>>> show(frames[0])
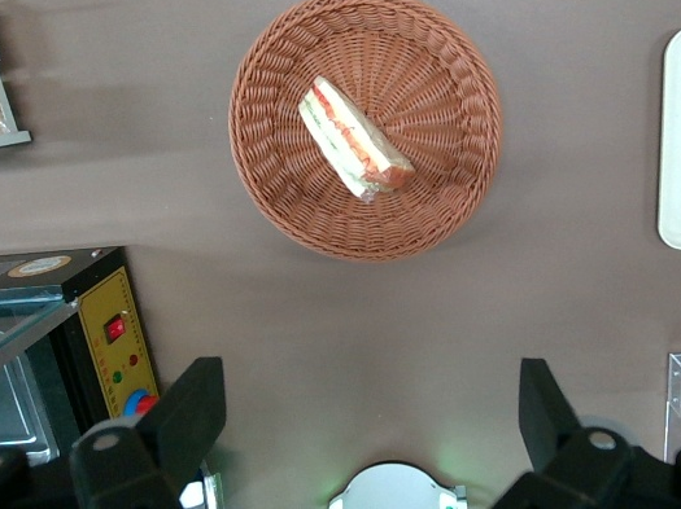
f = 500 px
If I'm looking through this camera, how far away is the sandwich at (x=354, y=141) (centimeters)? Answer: 49.8 cm.
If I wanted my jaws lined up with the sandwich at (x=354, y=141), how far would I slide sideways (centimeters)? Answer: Left: 4.4 cm.
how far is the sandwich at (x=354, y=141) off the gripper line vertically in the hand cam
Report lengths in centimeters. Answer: Up: 5.8 cm.
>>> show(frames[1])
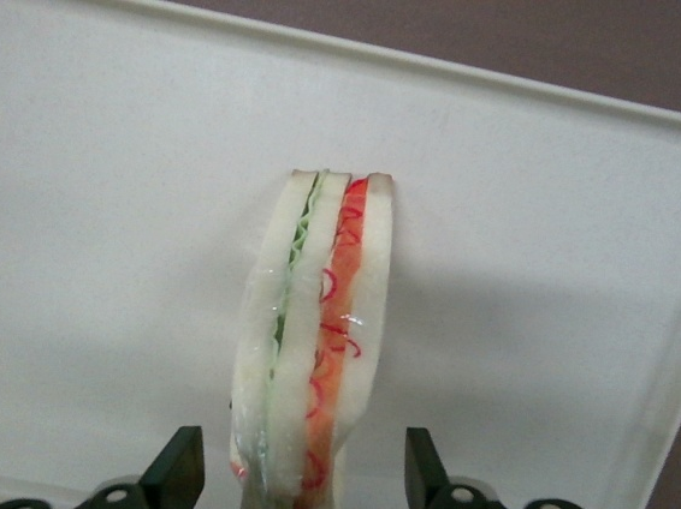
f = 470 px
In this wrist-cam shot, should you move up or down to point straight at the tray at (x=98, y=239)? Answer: Up.
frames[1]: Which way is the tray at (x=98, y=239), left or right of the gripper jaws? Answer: Left.
